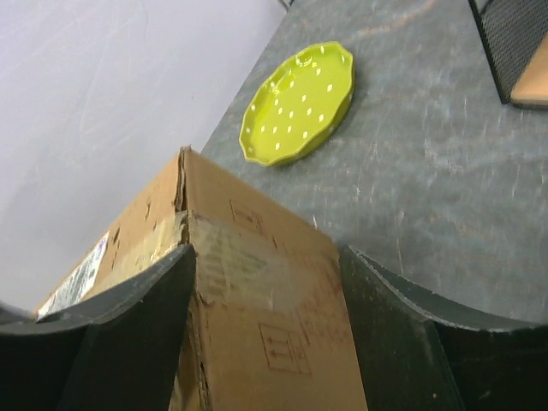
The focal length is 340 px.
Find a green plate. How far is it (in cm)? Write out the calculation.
Location: (297, 107)
Endpoints: (248, 160), (349, 52)
Size in pixels = √((349 - 248)² + (160 - 52)²) = 148 px
Physical size ≈ 19.1 cm
Distance from the camera = focal length × physical size / size in pixels = 340 × 19.1 / 148 = 43.9 cm
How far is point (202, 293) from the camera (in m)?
0.145
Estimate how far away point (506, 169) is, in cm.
25.5
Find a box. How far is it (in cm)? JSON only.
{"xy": [269, 342], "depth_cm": 16.1}
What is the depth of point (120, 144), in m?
0.632
